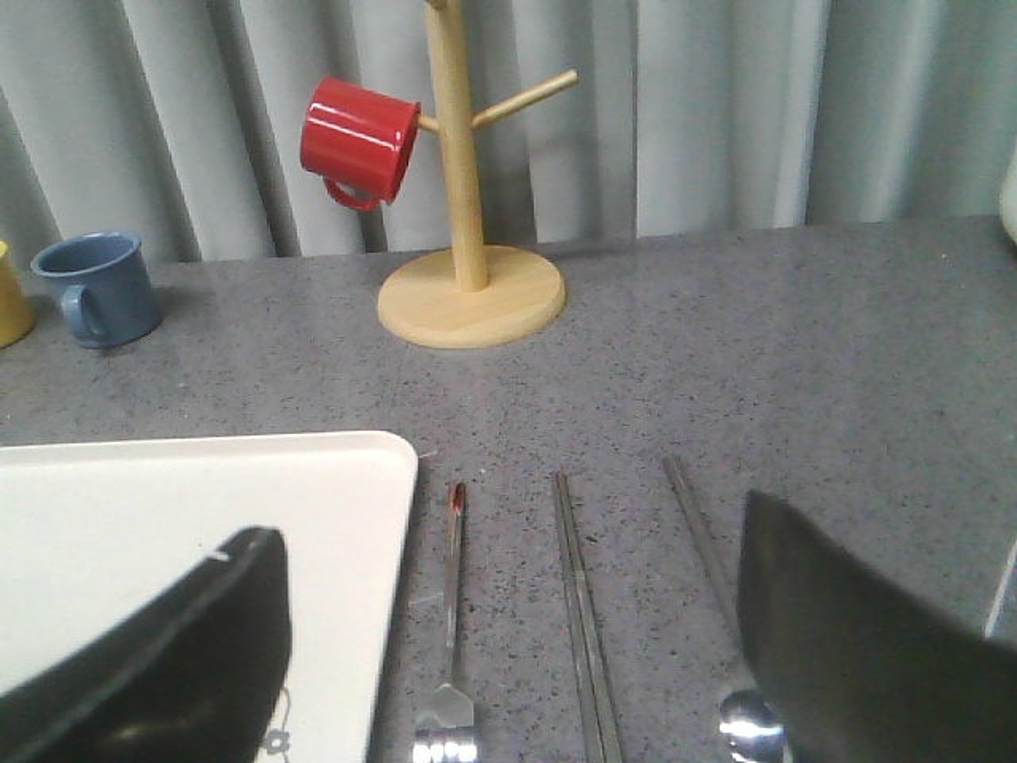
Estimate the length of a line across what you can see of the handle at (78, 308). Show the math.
Actual size ≈ 4.3 cm
Edges: (68, 287), (93, 340)
Size in the image = √((93 - 68)² + (340 - 287)²) = 59 px
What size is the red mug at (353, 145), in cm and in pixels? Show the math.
Actual size ≈ 7.1 cm
Edges: (302, 130), (407, 162)
Size in the image = √((407 - 302)² + (162 - 130)²) = 110 px
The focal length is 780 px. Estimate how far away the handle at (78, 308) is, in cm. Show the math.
Distance = focal length × actual size / size in the image = 780 × 4.3 / 59 = 56.8 cm
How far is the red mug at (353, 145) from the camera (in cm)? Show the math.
Distance = focal length × actual size / size in the image = 780 × 7.1 / 110 = 50.3 cm
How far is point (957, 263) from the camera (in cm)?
60.8
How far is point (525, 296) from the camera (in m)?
0.59
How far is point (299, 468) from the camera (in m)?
0.46
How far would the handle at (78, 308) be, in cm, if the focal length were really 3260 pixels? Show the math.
Distance = focal length × actual size / size in the image = 3260 × 4.3 / 59 = 237.6 cm
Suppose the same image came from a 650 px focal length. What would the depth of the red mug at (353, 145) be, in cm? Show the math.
Distance = focal length × actual size / size in the image = 650 × 7.1 / 110 = 42.0 cm
